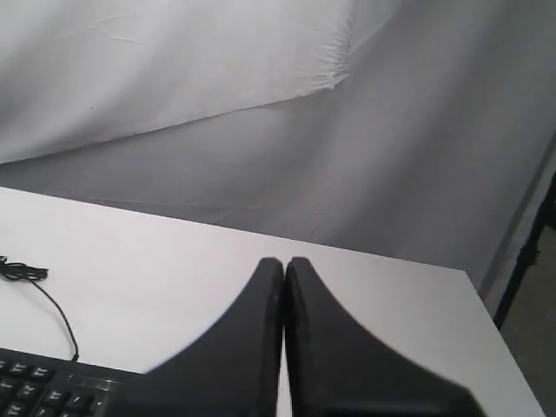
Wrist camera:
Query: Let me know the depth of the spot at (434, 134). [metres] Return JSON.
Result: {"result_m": 0.884}
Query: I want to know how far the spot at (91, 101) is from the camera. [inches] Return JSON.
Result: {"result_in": 35.7}
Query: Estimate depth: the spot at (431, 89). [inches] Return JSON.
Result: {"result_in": 33.6}
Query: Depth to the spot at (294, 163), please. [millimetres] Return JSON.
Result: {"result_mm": 944}
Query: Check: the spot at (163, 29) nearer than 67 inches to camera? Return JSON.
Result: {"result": true}
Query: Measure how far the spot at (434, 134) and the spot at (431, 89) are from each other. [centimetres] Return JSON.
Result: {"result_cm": 9.1}
